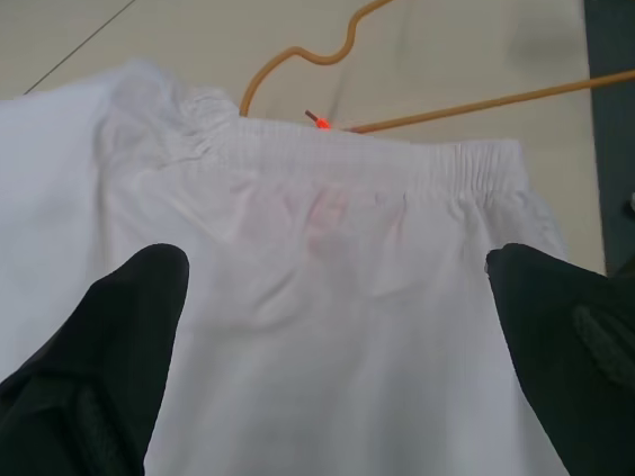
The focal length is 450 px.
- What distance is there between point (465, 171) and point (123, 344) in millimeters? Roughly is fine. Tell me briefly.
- 216mm or so.
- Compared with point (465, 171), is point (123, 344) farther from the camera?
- no
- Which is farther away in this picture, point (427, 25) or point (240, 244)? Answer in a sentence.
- Point (427, 25) sits farther back.
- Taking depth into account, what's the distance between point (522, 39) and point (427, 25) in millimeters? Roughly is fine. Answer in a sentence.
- My estimate is 72mm.
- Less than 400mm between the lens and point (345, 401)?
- yes
